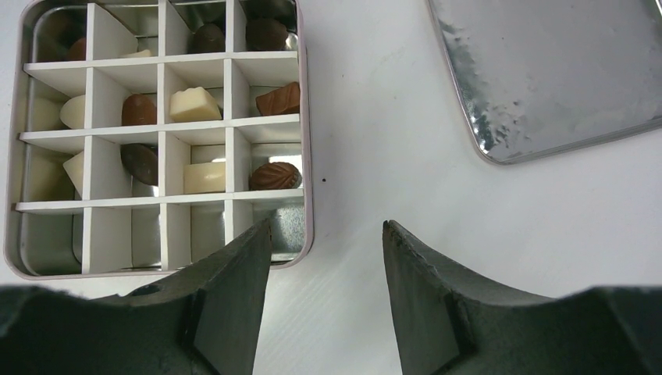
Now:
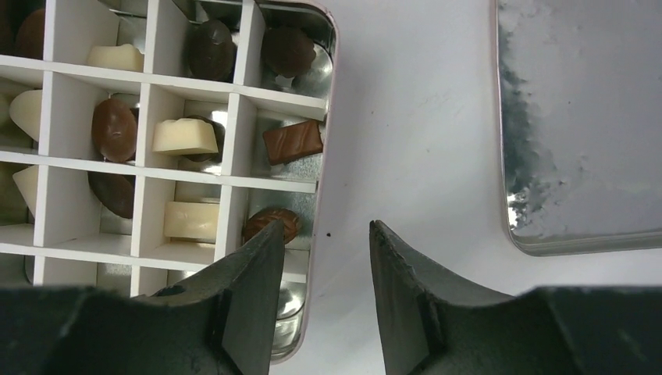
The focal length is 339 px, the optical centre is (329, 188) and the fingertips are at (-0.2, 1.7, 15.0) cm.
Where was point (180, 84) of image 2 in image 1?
[186, 59]
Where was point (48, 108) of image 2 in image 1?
[90, 94]
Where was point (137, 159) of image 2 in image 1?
[158, 122]
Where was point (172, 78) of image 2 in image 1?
[180, 56]
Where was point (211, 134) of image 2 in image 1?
[213, 100]
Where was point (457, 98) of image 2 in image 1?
[410, 52]
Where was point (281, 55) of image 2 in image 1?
[262, 40]
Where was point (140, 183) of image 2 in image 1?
[161, 137]
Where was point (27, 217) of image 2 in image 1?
[74, 196]
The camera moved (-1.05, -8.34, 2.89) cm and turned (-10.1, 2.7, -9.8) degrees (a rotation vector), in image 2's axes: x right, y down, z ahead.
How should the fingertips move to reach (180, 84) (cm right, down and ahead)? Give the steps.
In image 1: (186, 59)
Lens distortion: small
Without the rotation = (186, 59) rotated by (10.1, -2.7, 9.8) degrees = (184, -46)
Parallax in y = -46 - 84 = -130 px
Pixels from centre = -46 - 188 = -234 px
Depth = (focal length * move down - pixels from centre * move ahead) / parallax = (339 * (-8.34) - (-234) * 2.89) / (-130) = (-2827.26 - (-676.26)) / (-130) = -2151 / (-130) = 16.5 cm
Right of the camera = (x - centre x) * depth / focal length = (180 - 329) * 16.5 / 339 = -7.3 cm
Down from the camera = (y - centre y) * depth / focal length = (84 - 188) * 16.5 / 339 = -5.1 cm
From the fingertips = (right, down, depth) - fingertips = (-7.3, -5.1, 16.5) - (-0.2, 1.7, 15.0) = (-7.1, -6.8, 1.5) cm
Is that point where the fingertips would close? no
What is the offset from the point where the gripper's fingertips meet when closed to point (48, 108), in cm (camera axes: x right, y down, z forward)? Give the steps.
In image 1: (90, 94)
Lens distortion: small
Without the rotation = (90, 94) rotated by (10.1, -2.7, 9.8) degrees = (72, -26)
Parallax in y = -26 - 108 = -134 px
Pixels from centre = -26 - 188 = -214 px
Depth = (focal length * move down - pixels from centre * move ahead) / parallax = (339 * (-8.34) - (-214) * 2.89) / (-134) = (-2827.26 - (-618.46)) / (-134) = -2208.8 / (-134) = 16.5 cm
Right of the camera ≈ -13.9 cm
Down from the camera ≈ -3.9 cm
From the fingertips = (right, down, depth) - fingertips = (-13.9, -3.9, 16.5) - (-0.2, 1.7, 15.0) = (-13.7, -5.6, 1.5) cm
Is that point where the fingertips would close? no
